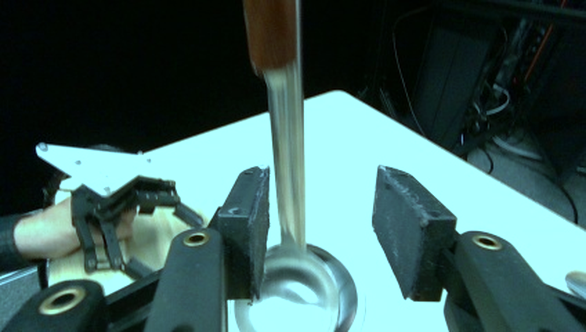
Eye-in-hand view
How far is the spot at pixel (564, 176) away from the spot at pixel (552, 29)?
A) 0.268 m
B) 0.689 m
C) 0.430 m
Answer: B
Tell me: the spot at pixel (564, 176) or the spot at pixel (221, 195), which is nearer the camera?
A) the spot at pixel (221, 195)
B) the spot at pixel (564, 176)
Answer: A
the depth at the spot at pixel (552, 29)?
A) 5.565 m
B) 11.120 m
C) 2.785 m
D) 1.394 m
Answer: D
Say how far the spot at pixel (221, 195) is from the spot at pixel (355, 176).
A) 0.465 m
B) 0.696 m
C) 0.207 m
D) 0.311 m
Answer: C
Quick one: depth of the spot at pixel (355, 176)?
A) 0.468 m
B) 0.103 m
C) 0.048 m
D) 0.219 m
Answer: A
